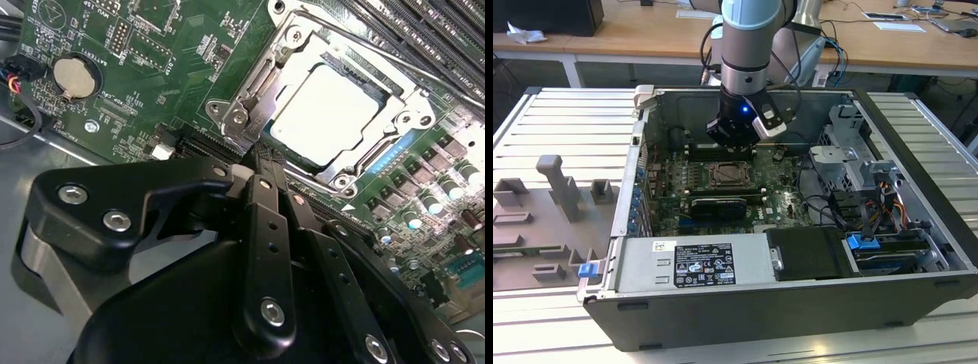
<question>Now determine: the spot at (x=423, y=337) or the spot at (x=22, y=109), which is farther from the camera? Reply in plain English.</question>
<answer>The more distant is the spot at (x=22, y=109).</answer>
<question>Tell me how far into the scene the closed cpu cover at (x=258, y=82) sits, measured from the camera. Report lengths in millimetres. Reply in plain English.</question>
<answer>Somewhere near 144 mm.</answer>
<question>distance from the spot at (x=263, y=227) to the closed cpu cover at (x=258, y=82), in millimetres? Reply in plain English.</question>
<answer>It's about 82 mm.</answer>
